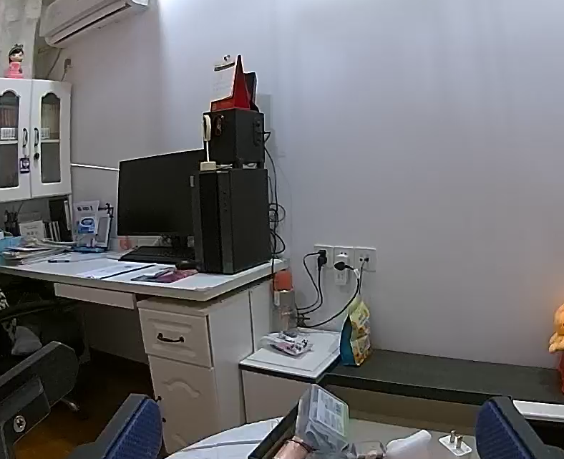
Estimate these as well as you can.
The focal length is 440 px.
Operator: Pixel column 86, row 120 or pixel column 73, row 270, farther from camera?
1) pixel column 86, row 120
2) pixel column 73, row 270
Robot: 1
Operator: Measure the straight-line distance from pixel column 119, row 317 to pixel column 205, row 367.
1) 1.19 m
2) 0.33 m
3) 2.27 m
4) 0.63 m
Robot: 1
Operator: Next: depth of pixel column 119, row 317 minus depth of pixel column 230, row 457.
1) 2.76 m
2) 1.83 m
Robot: 2
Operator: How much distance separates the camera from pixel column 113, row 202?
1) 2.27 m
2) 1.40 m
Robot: 1
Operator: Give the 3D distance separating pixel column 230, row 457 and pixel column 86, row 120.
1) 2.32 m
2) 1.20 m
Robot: 1
